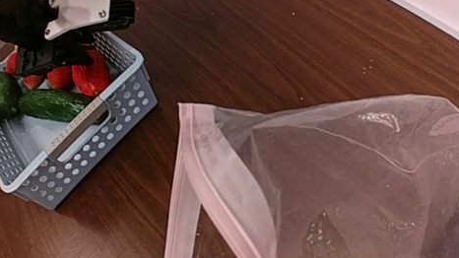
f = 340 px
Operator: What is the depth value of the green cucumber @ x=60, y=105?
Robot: about 0.358 meters
